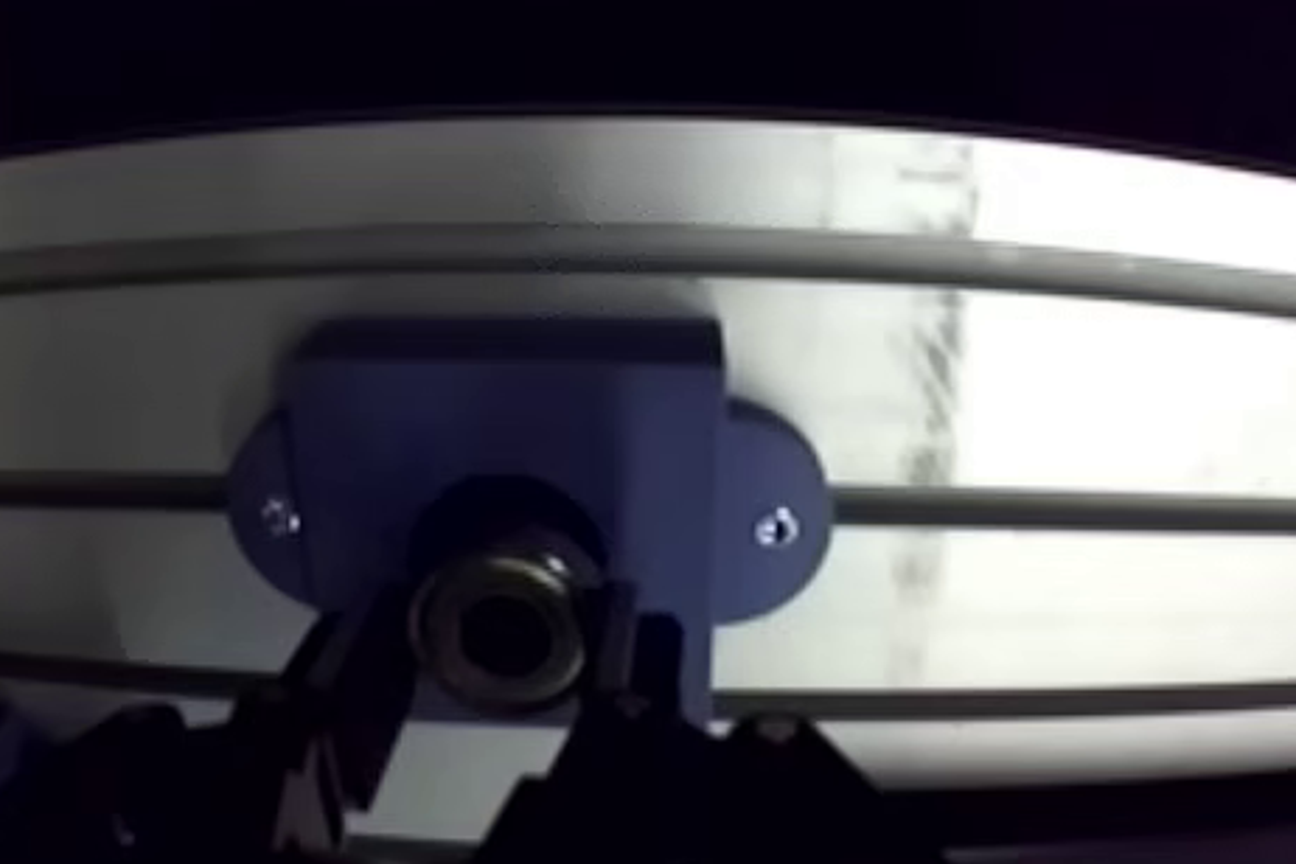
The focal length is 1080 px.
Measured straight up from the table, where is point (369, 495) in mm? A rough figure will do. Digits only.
25

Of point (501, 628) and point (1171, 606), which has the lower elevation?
point (1171, 606)

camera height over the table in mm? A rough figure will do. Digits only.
188

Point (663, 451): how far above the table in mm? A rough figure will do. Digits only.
25

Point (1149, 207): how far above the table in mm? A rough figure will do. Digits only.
0

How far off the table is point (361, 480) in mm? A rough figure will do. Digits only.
25

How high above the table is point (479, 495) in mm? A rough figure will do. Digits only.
29

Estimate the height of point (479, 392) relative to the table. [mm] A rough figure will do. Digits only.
25

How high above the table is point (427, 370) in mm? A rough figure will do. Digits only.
25

